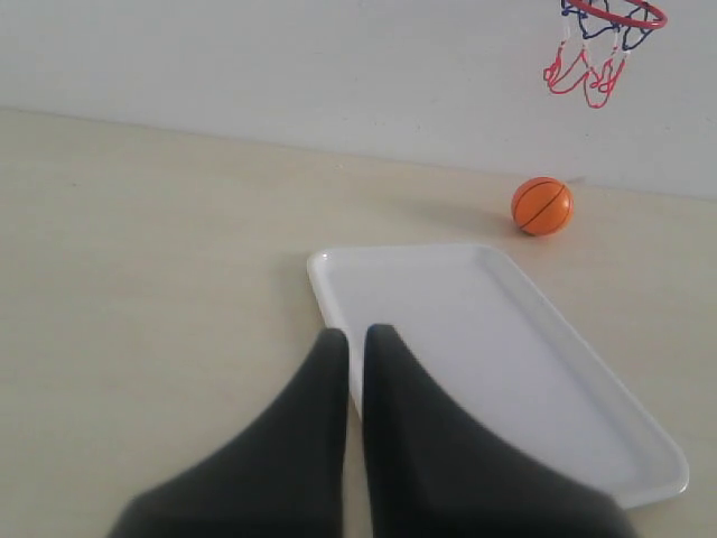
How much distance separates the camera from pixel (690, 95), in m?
0.636 m.
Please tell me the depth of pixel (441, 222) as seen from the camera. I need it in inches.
22.5 in.
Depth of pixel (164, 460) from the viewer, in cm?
29.7 cm.
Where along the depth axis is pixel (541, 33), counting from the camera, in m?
0.595 m.
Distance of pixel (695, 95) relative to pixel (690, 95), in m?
0.005 m.
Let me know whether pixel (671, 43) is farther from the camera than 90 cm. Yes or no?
No.
